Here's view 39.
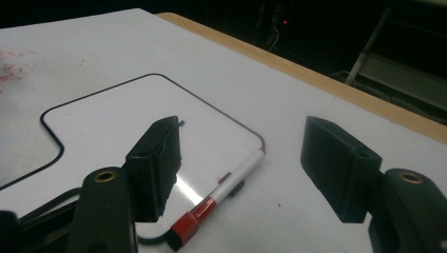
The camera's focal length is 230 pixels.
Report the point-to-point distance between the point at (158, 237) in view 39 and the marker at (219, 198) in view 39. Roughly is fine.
Approximately 2 in.

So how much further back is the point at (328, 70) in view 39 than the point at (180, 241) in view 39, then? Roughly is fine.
Approximately 59 in.

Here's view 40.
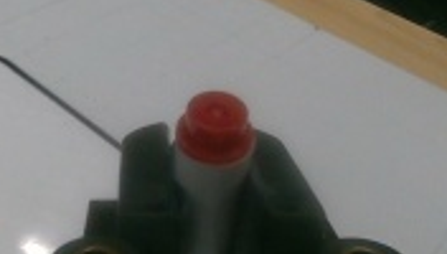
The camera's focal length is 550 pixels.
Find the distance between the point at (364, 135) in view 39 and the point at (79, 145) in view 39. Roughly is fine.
Approximately 13 in.

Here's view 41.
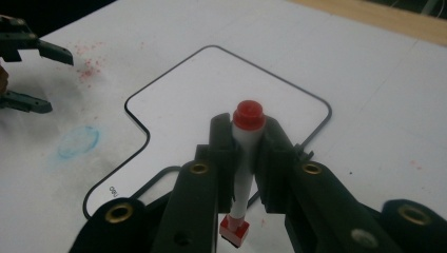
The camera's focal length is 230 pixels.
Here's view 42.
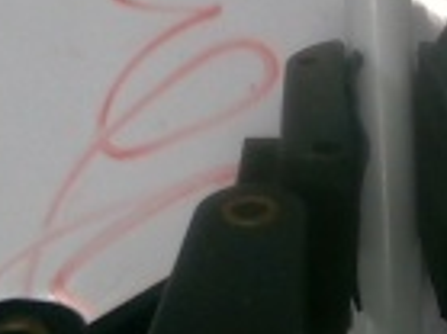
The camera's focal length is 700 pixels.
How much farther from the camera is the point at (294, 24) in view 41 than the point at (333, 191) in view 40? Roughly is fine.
4 in.

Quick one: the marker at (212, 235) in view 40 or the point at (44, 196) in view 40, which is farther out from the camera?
The point at (44, 196) in view 40.

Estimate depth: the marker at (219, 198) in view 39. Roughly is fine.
Approximately 8 in.

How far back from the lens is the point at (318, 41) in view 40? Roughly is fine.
Approximately 13 in.

